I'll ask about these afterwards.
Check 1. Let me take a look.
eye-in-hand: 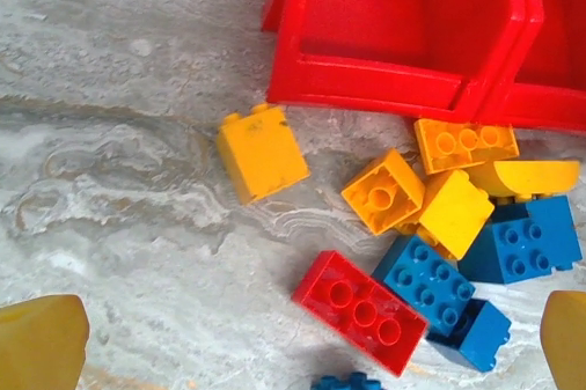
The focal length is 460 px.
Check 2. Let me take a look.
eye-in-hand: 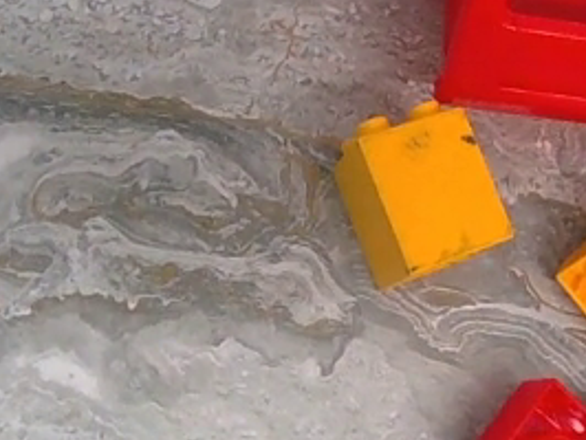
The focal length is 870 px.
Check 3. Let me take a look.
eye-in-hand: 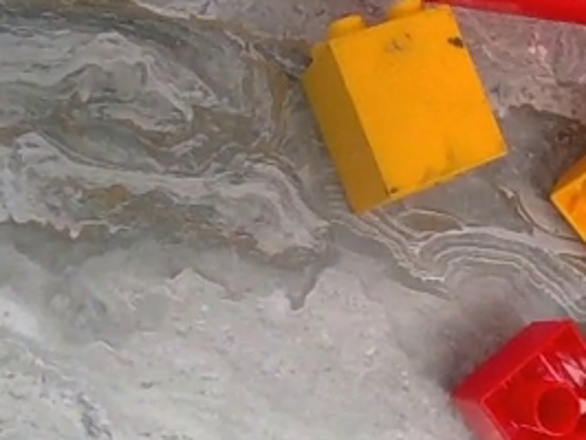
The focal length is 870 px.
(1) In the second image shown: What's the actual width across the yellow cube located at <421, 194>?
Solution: 41 mm
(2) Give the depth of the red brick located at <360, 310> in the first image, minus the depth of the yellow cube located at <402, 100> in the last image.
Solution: 34 mm
